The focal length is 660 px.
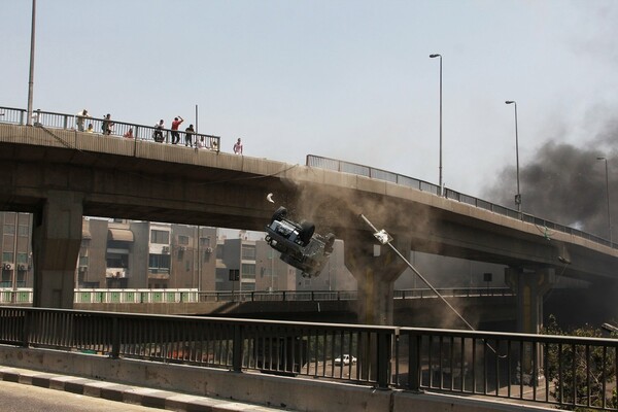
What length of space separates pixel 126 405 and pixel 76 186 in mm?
17889

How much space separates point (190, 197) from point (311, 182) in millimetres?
5879

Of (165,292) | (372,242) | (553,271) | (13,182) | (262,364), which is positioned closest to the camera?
(262,364)

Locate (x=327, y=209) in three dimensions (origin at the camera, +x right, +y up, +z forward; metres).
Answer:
(0.90, -0.18, 33.19)

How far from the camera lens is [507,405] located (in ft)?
25.6

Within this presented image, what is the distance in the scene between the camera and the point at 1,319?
1516cm

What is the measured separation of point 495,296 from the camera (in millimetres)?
74750

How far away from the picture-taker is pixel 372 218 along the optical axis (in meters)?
37.0

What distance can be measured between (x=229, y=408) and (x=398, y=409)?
244 cm

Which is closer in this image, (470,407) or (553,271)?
(470,407)

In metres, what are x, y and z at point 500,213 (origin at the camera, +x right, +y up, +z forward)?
(13.42, -0.54, 46.50)

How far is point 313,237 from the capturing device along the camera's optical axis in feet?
82.0

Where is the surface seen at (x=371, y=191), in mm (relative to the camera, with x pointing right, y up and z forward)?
(3228, 774, 34281)

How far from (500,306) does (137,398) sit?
6928 cm

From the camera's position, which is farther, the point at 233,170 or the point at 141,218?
the point at 141,218

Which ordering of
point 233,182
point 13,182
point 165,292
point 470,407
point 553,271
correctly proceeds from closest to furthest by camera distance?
point 470,407 < point 13,182 < point 233,182 < point 165,292 < point 553,271

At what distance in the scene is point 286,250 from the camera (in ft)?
78.2

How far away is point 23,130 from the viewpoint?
78.1ft

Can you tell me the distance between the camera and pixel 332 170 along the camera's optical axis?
107ft

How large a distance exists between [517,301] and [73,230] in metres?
49.5

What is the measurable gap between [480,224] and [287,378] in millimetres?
36665

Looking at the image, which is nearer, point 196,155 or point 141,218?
point 196,155

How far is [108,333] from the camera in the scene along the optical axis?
12.6 meters
